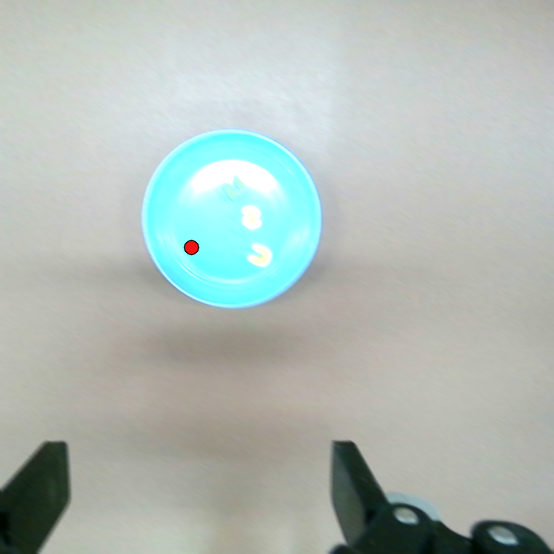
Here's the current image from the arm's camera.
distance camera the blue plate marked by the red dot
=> 20.6 inches
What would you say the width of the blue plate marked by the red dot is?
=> 7.8 inches
